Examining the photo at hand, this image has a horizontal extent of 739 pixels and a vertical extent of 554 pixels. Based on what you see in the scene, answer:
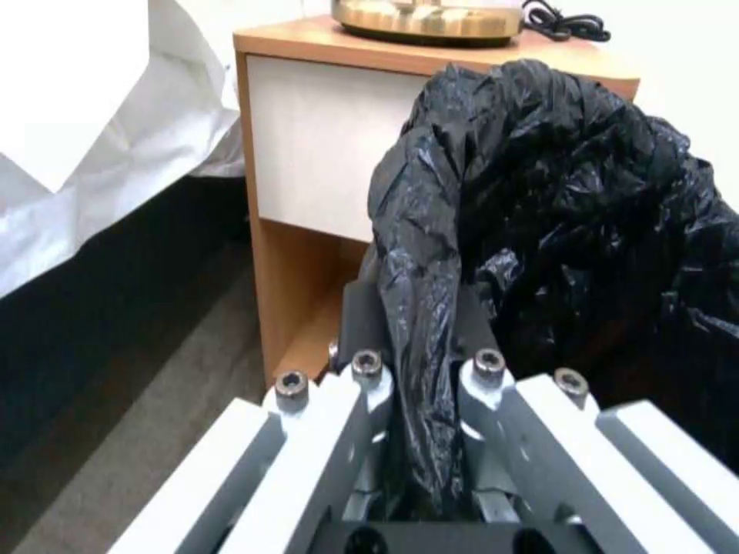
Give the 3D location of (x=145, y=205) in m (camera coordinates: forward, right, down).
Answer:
(0.428, -0.258, -0.061)

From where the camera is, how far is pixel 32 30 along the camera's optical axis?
0.206 metres

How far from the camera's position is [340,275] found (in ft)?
2.607

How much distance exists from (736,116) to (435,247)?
79.7cm

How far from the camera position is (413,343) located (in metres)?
0.101

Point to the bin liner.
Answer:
[554,192]

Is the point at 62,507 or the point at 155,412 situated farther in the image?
the point at 155,412

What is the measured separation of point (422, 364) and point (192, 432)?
23.76 inches

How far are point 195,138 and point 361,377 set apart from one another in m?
0.331

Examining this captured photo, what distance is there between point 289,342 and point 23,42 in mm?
461

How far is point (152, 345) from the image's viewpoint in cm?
72.1

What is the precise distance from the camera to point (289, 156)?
431 millimetres

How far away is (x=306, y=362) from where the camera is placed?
0.612 meters

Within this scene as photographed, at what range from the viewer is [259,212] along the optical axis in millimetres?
478

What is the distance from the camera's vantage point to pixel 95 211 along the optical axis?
0.995 feet

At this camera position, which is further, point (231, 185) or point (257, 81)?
point (231, 185)

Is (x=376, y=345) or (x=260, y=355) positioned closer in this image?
(x=376, y=345)

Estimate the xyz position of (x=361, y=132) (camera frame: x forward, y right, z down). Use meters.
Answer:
(0.392, -0.008, -0.112)
